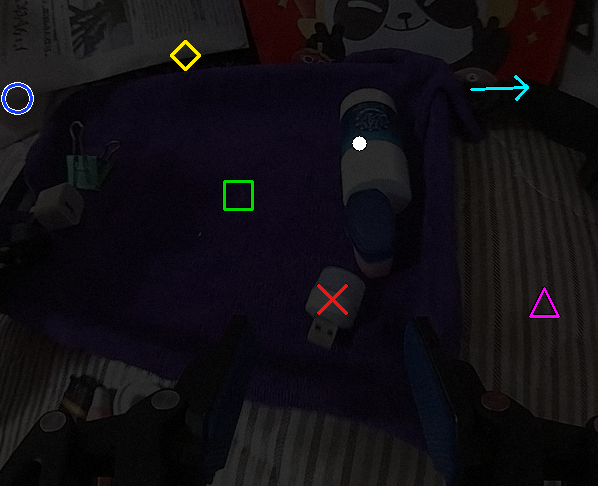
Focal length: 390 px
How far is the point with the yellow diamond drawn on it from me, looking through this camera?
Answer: 10.7 inches.
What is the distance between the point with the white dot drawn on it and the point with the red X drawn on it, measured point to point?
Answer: 3.3 inches.
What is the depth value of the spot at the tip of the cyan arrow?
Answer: 8.5 inches.
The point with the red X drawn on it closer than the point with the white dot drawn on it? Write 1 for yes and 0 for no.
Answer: 1
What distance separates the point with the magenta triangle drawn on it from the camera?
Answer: 6.8 inches.
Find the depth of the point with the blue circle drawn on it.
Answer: 10.0 inches.
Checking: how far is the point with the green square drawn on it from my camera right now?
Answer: 9.5 inches.
